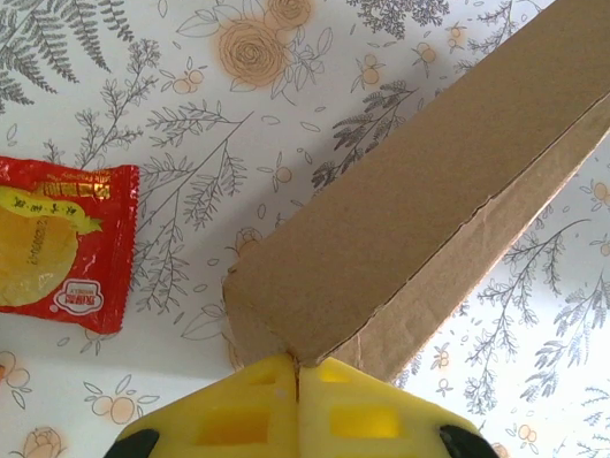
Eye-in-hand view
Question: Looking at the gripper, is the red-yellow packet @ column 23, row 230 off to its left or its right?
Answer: Left, no doubt.

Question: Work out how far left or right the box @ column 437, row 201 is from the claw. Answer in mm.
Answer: Probably 33 mm right.

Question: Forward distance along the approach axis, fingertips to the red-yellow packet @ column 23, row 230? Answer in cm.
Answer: Roughly 12 cm ahead of the tips.

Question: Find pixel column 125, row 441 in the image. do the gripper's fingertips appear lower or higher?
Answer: In the image, the gripper's fingertips appear higher than pixel column 125, row 441.

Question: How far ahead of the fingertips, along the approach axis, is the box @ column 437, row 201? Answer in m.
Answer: Still 0.03 m.

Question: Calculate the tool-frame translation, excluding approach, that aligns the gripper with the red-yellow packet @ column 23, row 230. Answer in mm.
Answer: The gripper should go 130 mm left and 28 mm down.

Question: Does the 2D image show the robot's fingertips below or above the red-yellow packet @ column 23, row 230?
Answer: In the 2D image, the robot's fingertips are below the red-yellow packet @ column 23, row 230.

